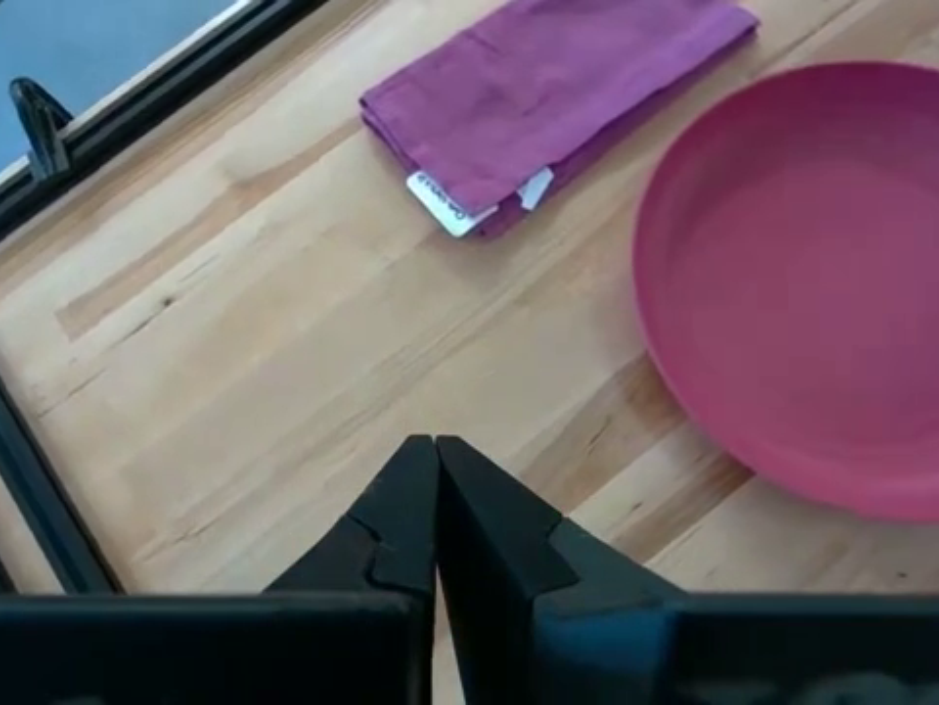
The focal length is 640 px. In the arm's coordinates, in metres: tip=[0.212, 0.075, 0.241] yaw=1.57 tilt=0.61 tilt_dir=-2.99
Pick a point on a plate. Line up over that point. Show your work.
Plate: at (851, 294)
Where the gripper would land: (455, 506)
Gap right in the image ≈ 0.225 m
Gap up in the image ≈ 0.114 m
Image right, in the arm's axes = (cos(yaw), sin(yaw)) = (cos(1.57), sin(1.57)) = (0.001, 1.000)
Image up, in the arm's axes = (-sin(yaw), cos(yaw)) = (-1.000, 0.001)
Move = gap right × image right + gap up × image up = 0.225 × (0.001, 1.000) + 0.114 × (-1.000, 0.001) = (-0.114, 0.225) m
Target = tip + move = (0.212, 0.075) + (-0.114, 0.225) = (0.098, 0.300) m
Length of the move = √((-0.114)² + 0.225²) = 0.252 m
Lined up before the move (within 0.02 m)? 0.252 ≥ 0.02, so no
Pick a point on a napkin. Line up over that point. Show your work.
Napkin: at (558, 98)
Where the gripper would land: (455, 506)
Gap right in the image ≈ 0.072 m
Gap up in the image ≈ 0.249 m
Image right, in the arm's axes = (cos(yaw), sin(yaw)) = (cos(1.57), sin(1.57)) = (0.001, 1.000)
Image up, in the arm's axes = (-sin(yaw), cos(yaw)) = (-1.000, 0.001)
Move = gap right × image right + gap up × image up = 0.072 × (0.001, 1.000) + 0.249 × (-1.000, 0.001) = (-0.249, 0.072) m
Target = tip + move = (0.212, 0.075) + (-0.249, 0.072) = (-0.037, 0.147) m
Length of the move = √((-0.249)² + 0.072²) = 0.259 m
Lined up before the move (within 0.02 m)? 0.259 ≥ 0.02, so no
